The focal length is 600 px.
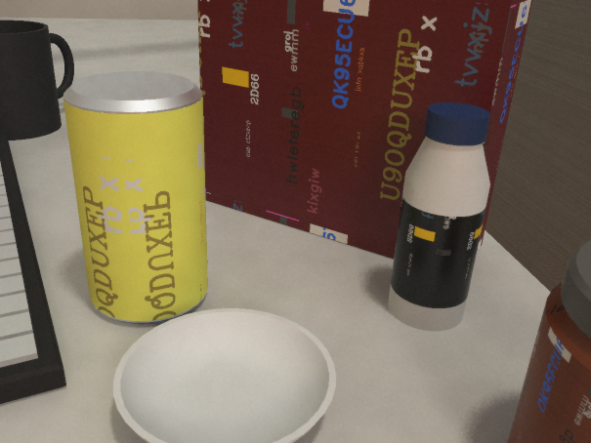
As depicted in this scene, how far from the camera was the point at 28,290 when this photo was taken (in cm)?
32.2

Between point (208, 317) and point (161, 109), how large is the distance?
10.4 centimetres

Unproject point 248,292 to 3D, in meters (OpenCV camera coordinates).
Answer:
(-0.028, 0.042, 0.354)

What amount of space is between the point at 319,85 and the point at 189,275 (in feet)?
0.481

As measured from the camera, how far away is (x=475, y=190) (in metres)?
0.293

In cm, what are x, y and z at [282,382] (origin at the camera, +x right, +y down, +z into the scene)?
(-0.6, 7.5, 27.9)

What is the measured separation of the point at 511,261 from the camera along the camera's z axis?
401mm

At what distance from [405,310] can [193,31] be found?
0.954 meters

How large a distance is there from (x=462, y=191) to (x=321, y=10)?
5.73 inches

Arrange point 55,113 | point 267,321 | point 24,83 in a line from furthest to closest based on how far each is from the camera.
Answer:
point 55,113
point 24,83
point 267,321

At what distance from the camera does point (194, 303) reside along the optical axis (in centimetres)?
33.1

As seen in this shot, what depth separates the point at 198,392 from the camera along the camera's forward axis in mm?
272

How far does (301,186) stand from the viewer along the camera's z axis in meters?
0.413

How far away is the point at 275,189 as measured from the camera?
0.426m

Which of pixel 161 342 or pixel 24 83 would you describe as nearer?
pixel 161 342

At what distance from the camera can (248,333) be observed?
29.9 centimetres
